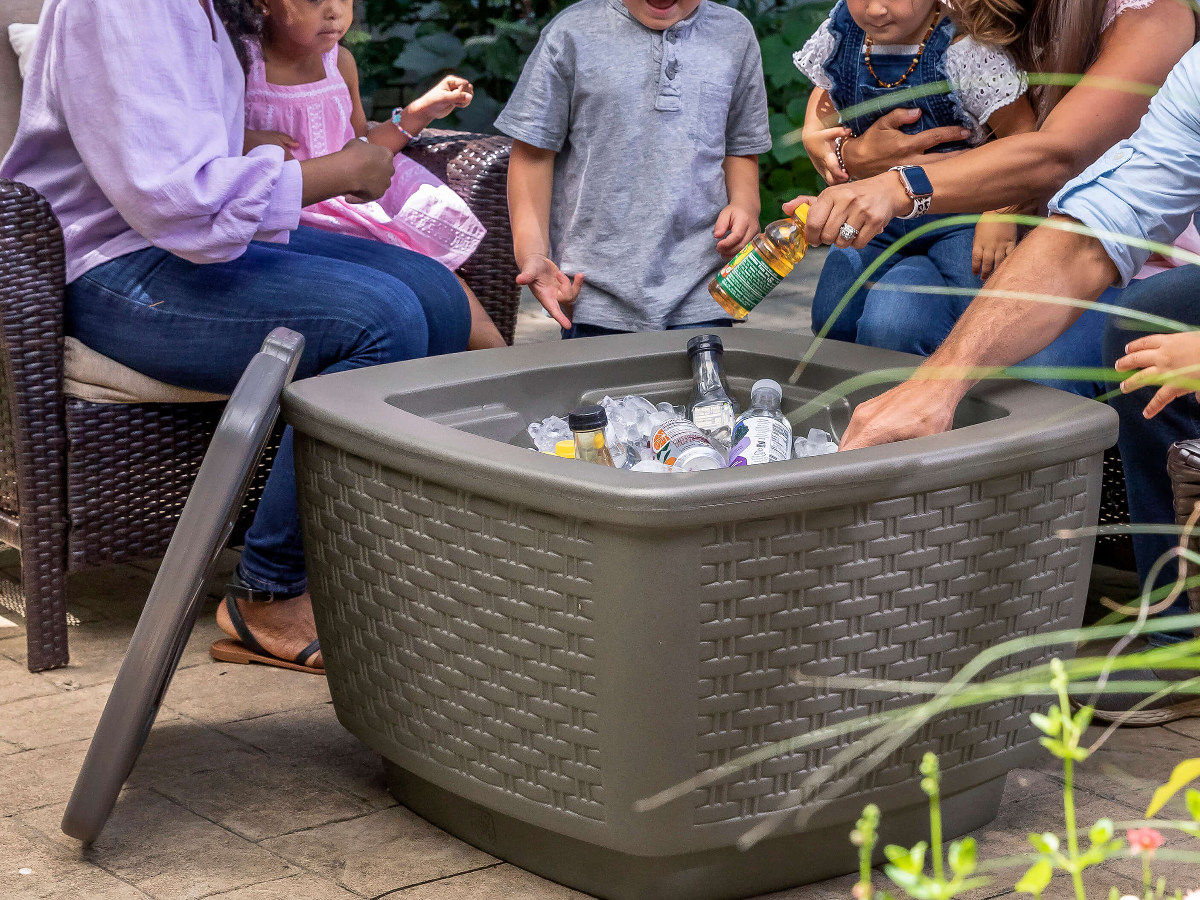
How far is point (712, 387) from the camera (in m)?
2.053
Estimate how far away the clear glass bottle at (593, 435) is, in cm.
191.2
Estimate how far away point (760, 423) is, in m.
1.922
